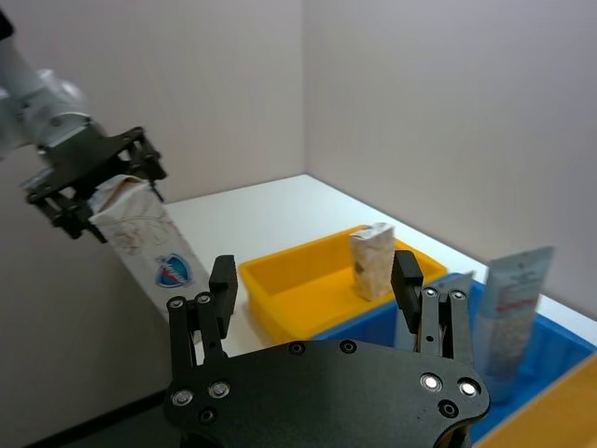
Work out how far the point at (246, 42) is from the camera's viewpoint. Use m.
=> Approx. 0.857 meters.
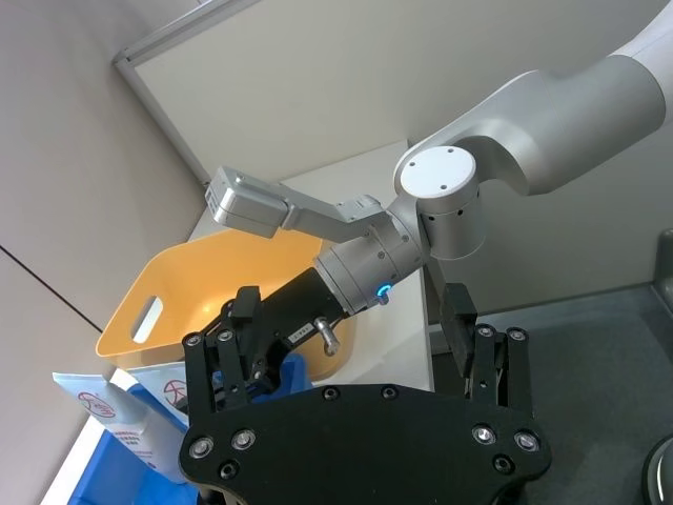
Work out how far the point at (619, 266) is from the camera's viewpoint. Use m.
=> Approx. 1.154 meters.
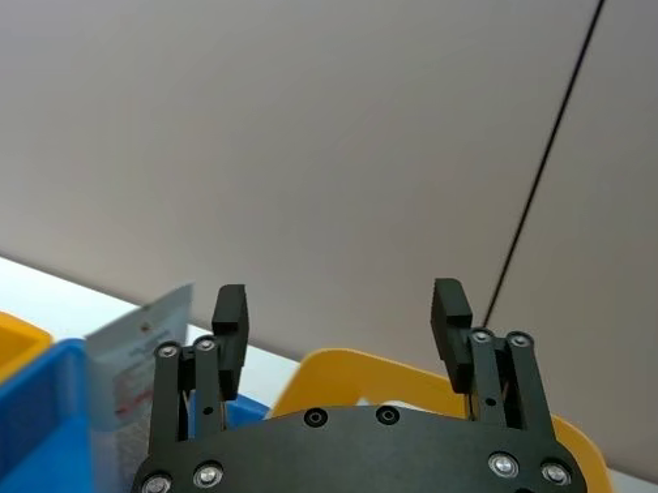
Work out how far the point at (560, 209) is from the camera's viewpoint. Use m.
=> Approx. 0.391 meters.
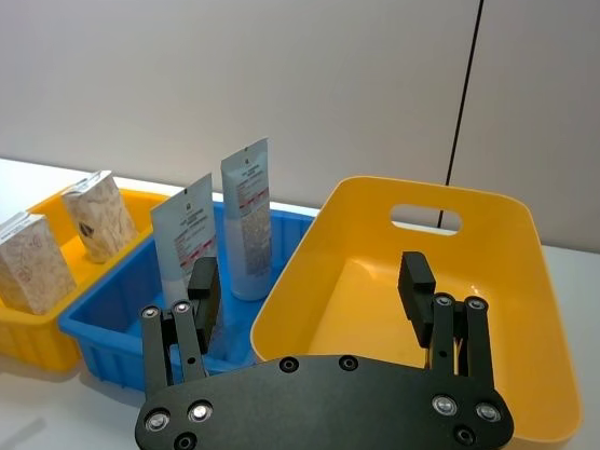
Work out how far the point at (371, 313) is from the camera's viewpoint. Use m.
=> Approx. 0.438 meters.
